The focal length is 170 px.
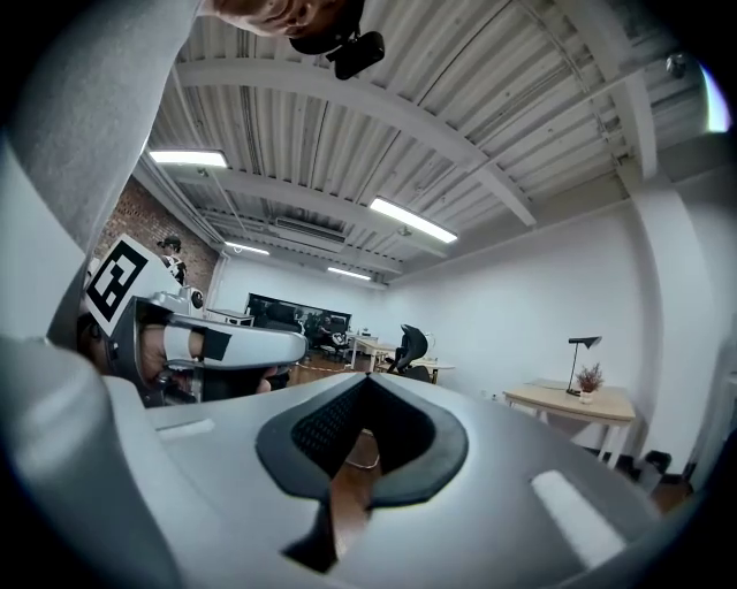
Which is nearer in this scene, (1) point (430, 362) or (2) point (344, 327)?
(1) point (430, 362)

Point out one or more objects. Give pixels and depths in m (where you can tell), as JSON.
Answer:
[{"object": "chair", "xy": [410, 346], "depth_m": 0.658}, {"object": "desk", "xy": [576, 403]}]

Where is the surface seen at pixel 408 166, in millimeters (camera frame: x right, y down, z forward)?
(449, -1424, 1731)

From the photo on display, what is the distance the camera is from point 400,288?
4.736m

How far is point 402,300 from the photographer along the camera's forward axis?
177.97 inches

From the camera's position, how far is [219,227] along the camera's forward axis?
3468mm

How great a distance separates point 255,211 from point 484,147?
390.0cm

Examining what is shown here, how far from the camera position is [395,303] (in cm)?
483.2

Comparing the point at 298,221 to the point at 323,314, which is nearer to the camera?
the point at 298,221

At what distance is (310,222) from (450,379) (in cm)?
393.4

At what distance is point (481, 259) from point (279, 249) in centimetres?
477.5

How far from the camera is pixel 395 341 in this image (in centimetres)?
441.7

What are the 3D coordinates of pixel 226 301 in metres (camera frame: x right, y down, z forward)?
(-4.013, 0.357, 4.053)

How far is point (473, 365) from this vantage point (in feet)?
7.448

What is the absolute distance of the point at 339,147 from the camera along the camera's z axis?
1602 mm

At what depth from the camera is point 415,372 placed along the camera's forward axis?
2.615 feet

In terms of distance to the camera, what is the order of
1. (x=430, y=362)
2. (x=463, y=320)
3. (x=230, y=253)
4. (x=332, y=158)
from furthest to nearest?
(x=230, y=253), (x=463, y=320), (x=430, y=362), (x=332, y=158)

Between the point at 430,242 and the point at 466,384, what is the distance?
8.171 ft
